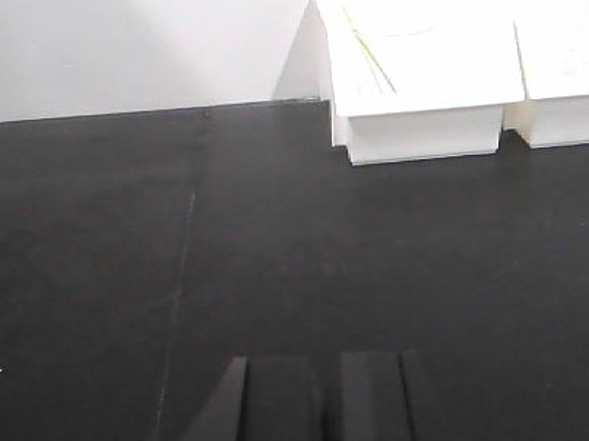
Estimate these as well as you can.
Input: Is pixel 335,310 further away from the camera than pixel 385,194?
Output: No
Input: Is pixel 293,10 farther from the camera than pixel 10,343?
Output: Yes
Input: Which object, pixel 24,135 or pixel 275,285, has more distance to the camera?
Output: Pixel 24,135
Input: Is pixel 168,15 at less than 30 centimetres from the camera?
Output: No
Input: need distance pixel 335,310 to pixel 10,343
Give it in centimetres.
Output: 19.3 centimetres
